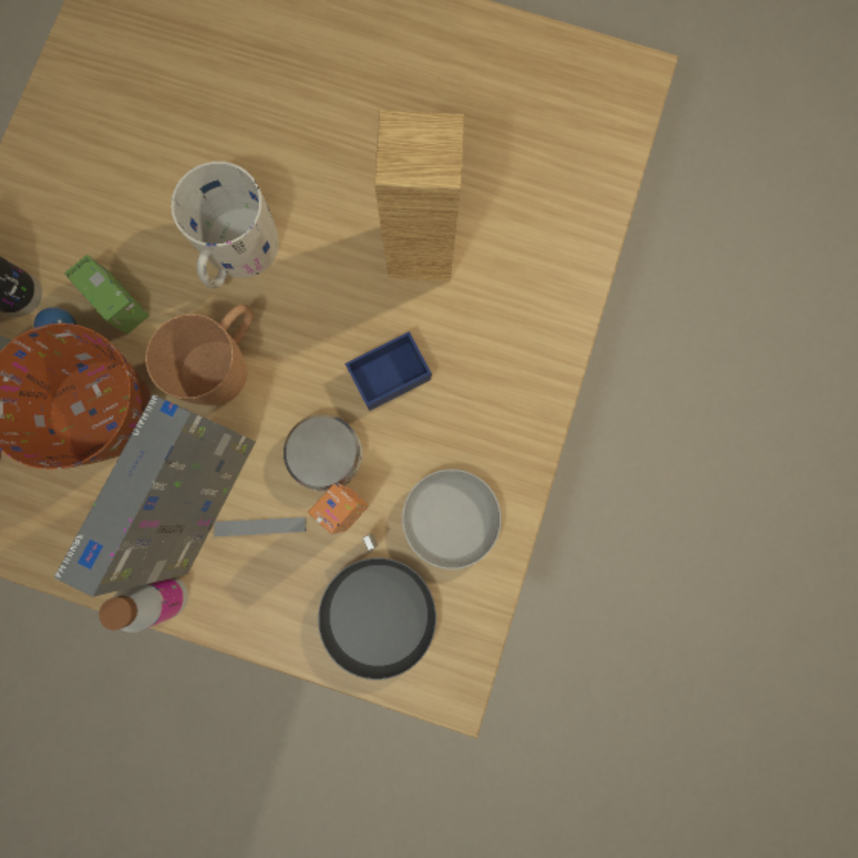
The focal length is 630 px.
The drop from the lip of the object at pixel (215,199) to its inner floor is 0.093 metres.
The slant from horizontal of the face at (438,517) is 0°.
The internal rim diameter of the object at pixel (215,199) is 0.090 metres.
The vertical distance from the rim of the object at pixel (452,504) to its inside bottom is 0.023 metres.
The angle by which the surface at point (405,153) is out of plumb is 90°.
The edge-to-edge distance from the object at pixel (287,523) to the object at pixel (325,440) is 0.032 metres.
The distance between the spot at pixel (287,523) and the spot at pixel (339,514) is 0.137 metres.
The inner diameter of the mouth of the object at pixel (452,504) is 0.106 metres.
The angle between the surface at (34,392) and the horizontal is 78°.
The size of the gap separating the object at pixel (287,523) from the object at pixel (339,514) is 0.024 metres.
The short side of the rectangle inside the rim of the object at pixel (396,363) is 0.048 metres.
